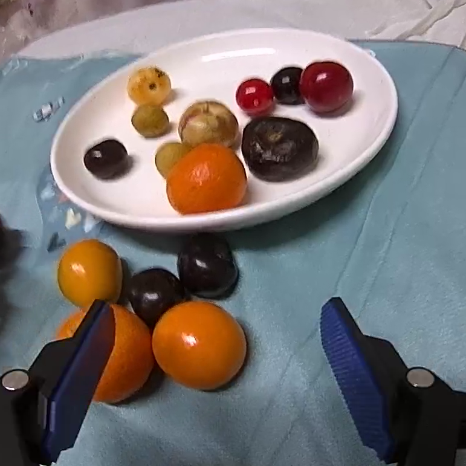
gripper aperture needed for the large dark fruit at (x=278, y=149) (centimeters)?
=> 4.6cm.
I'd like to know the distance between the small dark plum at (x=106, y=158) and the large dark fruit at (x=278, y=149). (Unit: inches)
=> 4.6in.
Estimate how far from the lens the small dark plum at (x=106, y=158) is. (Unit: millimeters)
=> 246mm.
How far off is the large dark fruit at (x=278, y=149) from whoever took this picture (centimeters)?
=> 21.1cm.
